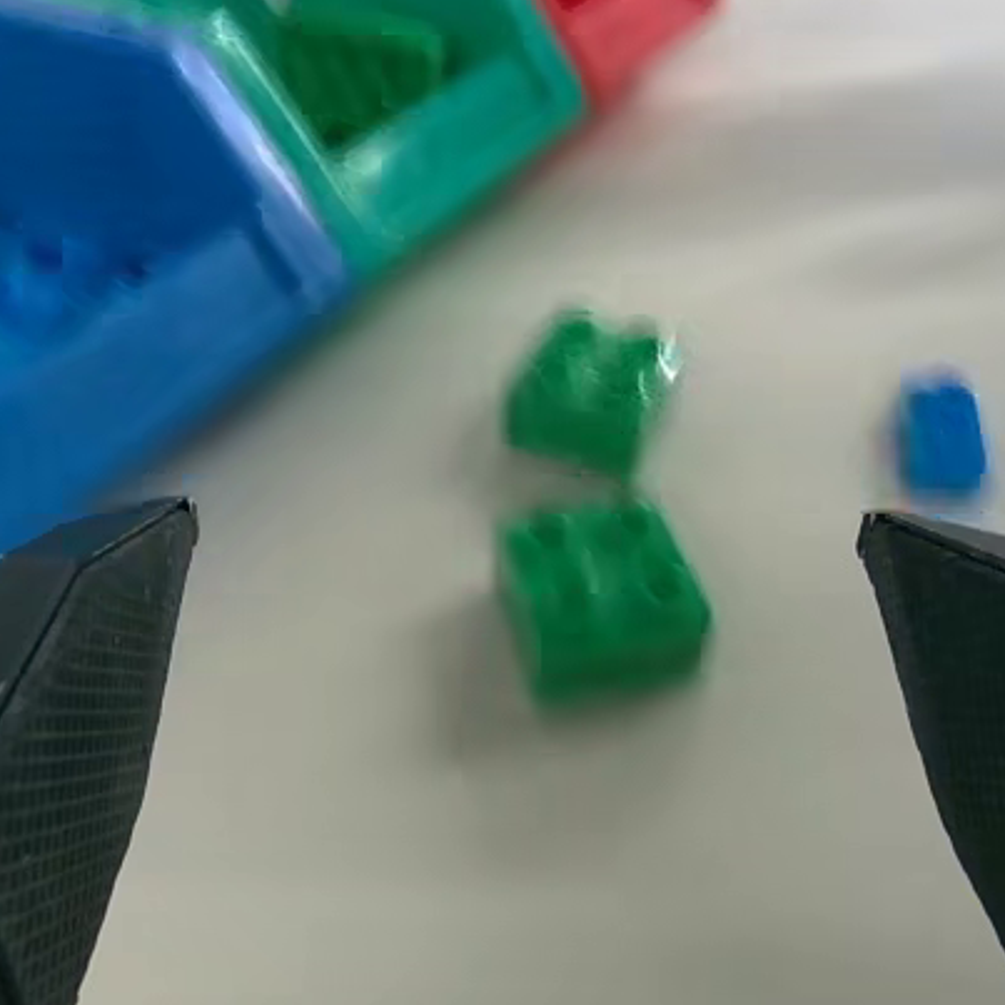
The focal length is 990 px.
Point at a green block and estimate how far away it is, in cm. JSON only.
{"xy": [607, 609], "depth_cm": 16.5}
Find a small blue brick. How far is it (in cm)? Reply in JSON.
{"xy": [941, 425], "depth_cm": 21.2}
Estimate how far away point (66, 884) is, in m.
0.069
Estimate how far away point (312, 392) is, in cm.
23.3
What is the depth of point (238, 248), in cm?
20.3
